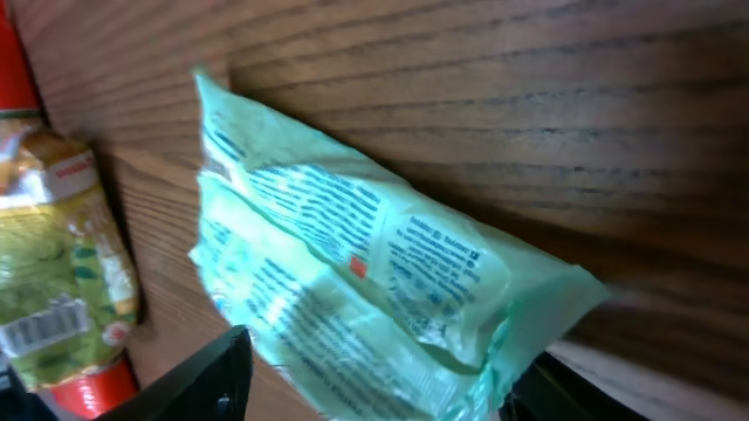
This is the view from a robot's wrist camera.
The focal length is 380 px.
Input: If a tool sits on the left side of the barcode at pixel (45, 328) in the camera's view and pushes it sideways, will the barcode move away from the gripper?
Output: No
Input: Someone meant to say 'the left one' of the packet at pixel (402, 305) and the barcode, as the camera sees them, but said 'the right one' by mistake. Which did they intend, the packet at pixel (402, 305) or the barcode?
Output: The barcode
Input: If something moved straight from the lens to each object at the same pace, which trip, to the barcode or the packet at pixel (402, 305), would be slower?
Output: The barcode
